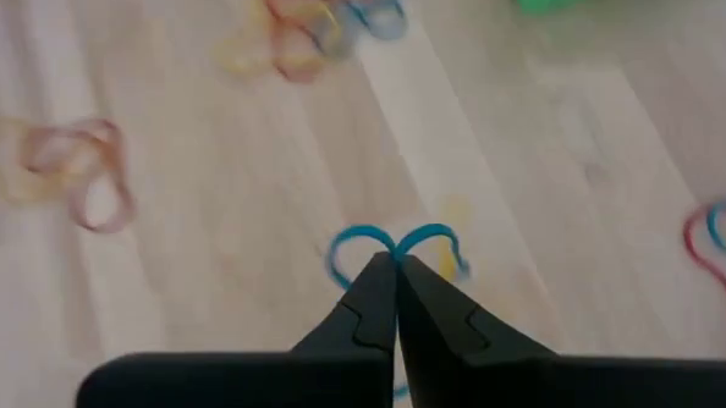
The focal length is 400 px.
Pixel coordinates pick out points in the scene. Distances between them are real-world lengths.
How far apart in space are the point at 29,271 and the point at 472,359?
34.7cm

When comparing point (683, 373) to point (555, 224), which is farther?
point (555, 224)

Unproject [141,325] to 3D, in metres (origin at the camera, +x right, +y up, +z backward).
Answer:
(-0.149, -0.082, -0.266)

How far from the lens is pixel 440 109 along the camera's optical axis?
0.251 m

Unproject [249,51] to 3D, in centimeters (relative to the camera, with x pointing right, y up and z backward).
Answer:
(-8.0, 10.8, -28.1)

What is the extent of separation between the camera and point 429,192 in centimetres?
24.5

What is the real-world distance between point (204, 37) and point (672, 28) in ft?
1.005

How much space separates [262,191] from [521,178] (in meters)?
0.164

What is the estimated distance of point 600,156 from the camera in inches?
9.06

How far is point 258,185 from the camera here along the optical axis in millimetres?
265

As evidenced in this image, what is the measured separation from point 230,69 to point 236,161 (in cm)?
6.9

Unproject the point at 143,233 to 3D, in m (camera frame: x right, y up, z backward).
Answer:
(-0.153, -0.021, -0.275)

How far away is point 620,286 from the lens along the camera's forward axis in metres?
0.219

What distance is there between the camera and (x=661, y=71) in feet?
0.757

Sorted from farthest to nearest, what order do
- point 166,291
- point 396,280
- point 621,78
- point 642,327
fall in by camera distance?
point 166,291 → point 621,78 → point 642,327 → point 396,280

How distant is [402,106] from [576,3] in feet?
0.412

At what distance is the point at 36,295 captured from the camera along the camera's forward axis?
11.16 inches

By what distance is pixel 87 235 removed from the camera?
0.928 feet

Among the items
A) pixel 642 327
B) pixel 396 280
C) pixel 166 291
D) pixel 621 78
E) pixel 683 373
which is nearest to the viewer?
pixel 683 373

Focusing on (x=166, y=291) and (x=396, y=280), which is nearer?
(x=396, y=280)

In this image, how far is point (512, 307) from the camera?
22.7 centimetres

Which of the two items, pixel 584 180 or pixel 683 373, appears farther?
pixel 584 180

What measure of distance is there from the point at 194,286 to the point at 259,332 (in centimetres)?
5.5
